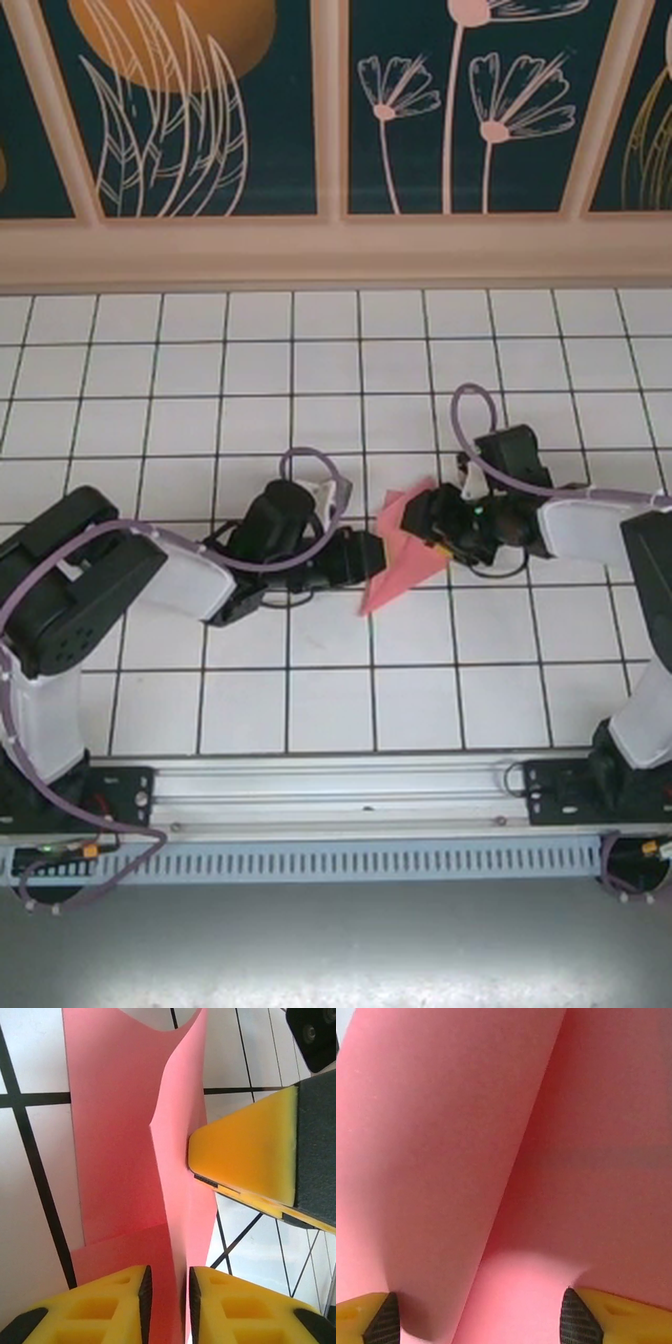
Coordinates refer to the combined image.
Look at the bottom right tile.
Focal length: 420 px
lateral and vertical fingertip move to the curled paper @ 642,1133 = 2.8 cm to the right / 4.4 cm up.
camera-to-curled paper @ 642,1133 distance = 7.3 cm.
